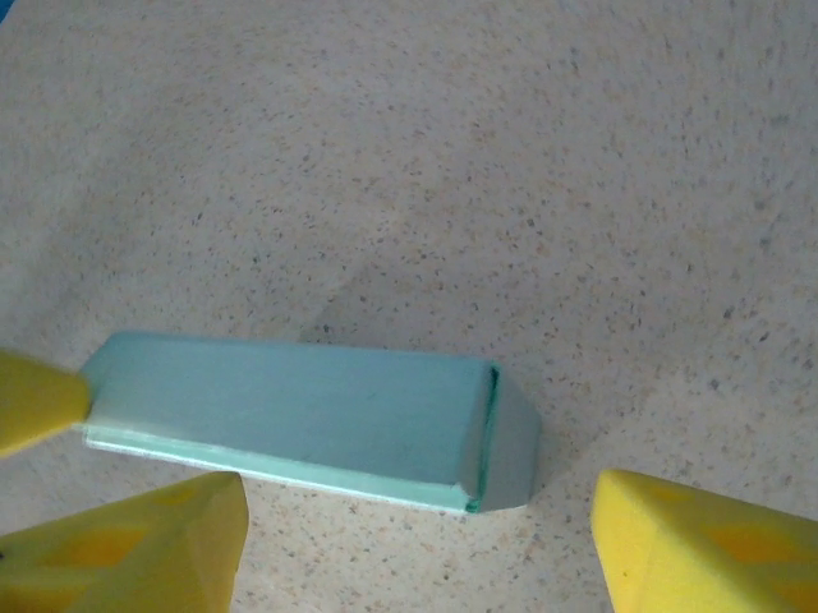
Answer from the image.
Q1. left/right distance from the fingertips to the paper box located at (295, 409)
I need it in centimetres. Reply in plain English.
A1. The horizontal offset in the image from the tool tip to the paper box located at (295, 409) is 3.5cm to the left.

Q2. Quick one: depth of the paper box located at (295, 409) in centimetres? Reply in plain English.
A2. Looking through the camera, the paper box located at (295, 409) is about 14.4cm away.

